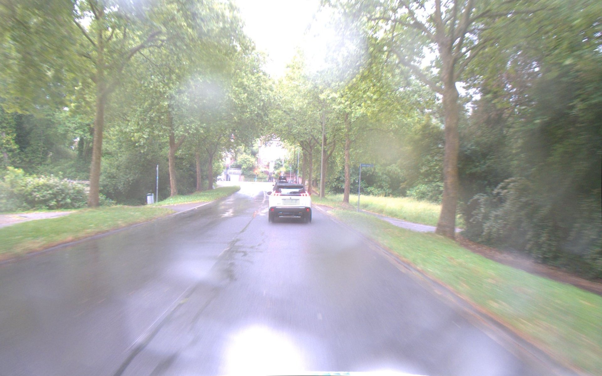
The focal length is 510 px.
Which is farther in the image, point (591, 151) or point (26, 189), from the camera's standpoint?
point (26, 189)

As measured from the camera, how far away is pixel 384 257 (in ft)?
35.4

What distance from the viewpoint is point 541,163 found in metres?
18.9

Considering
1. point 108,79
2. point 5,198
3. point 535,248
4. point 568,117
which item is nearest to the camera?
point 568,117

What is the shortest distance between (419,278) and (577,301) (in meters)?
2.39

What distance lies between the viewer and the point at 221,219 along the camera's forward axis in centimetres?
2117

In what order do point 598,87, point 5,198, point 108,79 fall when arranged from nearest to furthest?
1. point 598,87
2. point 108,79
3. point 5,198

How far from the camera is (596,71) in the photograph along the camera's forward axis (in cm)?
1481

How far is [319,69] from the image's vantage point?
71.0ft

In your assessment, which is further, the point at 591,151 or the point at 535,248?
the point at 535,248

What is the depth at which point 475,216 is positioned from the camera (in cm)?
2727

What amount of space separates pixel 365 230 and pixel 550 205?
743 centimetres

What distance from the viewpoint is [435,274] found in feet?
27.7

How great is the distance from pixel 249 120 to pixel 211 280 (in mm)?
39790

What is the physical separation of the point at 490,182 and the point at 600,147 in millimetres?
11724

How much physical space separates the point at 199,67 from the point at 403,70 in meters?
10.1

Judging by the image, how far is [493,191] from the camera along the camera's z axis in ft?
78.4

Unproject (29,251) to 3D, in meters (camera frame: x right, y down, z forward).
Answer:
(-5.64, 1.29, 10.31)

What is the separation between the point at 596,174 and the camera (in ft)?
52.8

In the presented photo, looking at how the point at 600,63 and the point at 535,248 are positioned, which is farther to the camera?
the point at 535,248

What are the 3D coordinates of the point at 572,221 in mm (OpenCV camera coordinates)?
(8931, 1155, 16922)

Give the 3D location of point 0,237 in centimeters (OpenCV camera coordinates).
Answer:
(-647, 107, 1072)

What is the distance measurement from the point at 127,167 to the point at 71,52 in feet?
108
